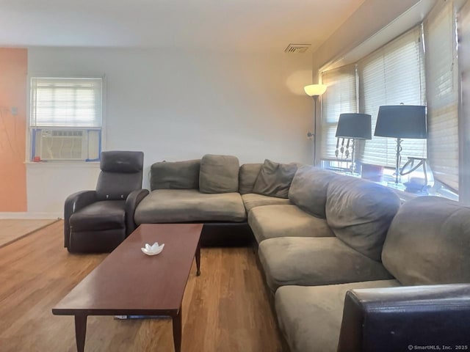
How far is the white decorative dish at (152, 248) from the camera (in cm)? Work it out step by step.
Edges: (140, 249), (164, 246)
True size ≈ 14.6 cm
Apparent size = √((164 - 140)² + (249 - 246)²) = 24 px
Focal length ≈ 280 px
Depth = focal length × true size / apparent size = 280 × 14.6 / 24 = 170.3 cm
